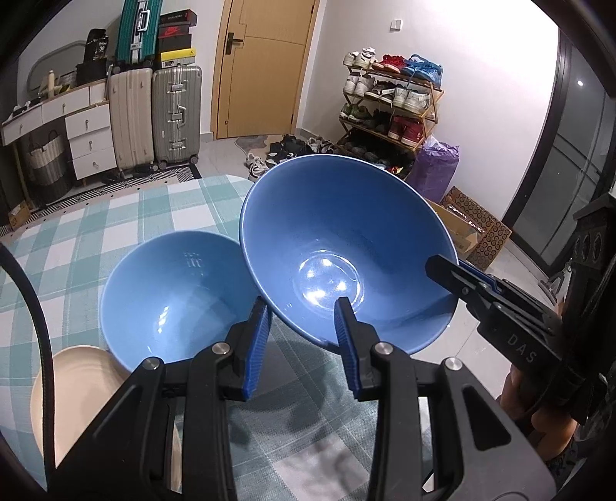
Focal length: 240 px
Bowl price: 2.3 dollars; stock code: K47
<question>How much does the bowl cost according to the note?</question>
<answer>2.3 dollars</answer>
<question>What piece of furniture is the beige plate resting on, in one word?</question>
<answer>Table</answer>
<question>Which has the larger depth value, the spot at pixel (200, 219) or the shoe rack located at (389, 103)? Reply in plain English.</question>
<answer>I think the shoe rack located at (389, 103).</answer>
<question>From this vantage point, how far off is the wooden door located at (261, 69)? Reply in plain English.</question>
<answer>Maybe 2.19 meters.</answer>
<question>I need the actual distance from the checked tablecloth located at (115, 215) to the blue bowl located at (346, 239), not the on-screen one. Reply in plain English.</question>
<answer>Around 0.56 meters.</answer>
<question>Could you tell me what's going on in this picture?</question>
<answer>A black and blue gripper is at work over a table with a checked cloth, where there are two blue bowls and a beige plate, with suitcases and a rack of shoes in the background.</answer>
